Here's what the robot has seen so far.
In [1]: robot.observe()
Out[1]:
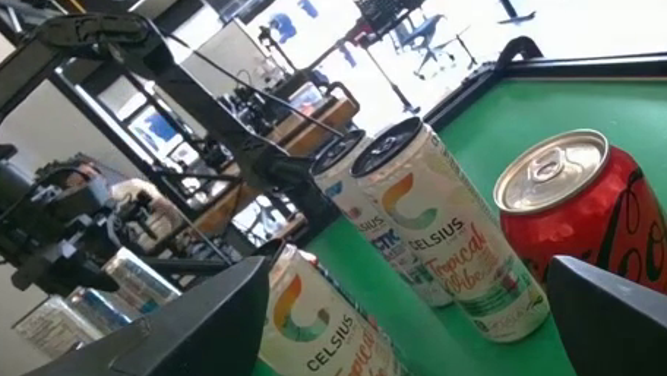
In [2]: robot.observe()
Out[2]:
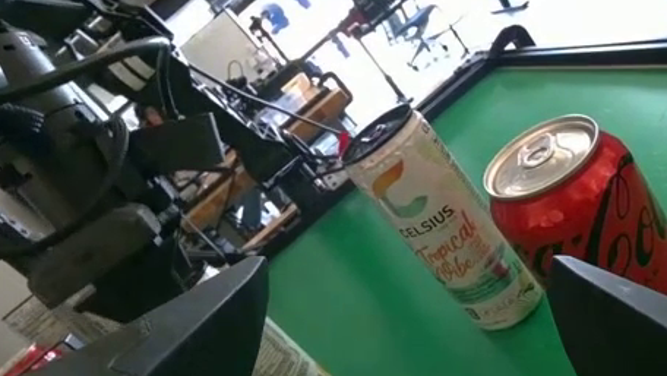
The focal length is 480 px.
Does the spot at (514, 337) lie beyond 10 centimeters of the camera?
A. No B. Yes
B
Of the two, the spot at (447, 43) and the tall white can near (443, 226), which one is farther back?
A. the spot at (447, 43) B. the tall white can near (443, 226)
A
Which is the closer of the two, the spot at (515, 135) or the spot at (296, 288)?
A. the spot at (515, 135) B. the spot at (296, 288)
A
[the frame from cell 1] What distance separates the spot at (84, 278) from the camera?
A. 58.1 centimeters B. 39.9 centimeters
A
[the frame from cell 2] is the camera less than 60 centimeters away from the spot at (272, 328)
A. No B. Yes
B
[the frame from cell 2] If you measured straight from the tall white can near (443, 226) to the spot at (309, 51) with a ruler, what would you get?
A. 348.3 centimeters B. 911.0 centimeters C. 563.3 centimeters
A
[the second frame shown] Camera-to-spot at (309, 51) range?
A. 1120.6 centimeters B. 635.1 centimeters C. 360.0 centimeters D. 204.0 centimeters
C
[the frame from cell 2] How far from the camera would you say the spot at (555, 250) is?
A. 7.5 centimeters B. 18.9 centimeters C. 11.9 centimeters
B
